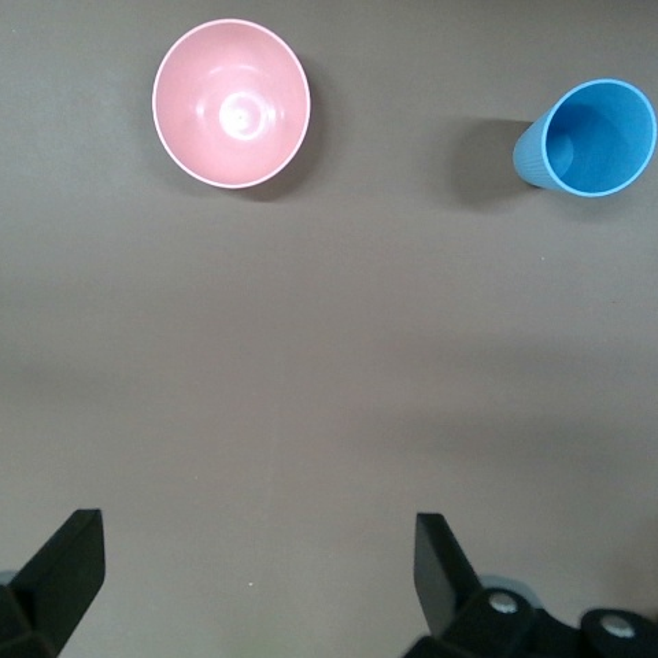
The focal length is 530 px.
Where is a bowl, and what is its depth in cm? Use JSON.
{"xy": [230, 88], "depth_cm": 48.4}
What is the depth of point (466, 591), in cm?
11.3
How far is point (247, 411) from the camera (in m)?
0.565
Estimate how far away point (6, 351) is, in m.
0.566
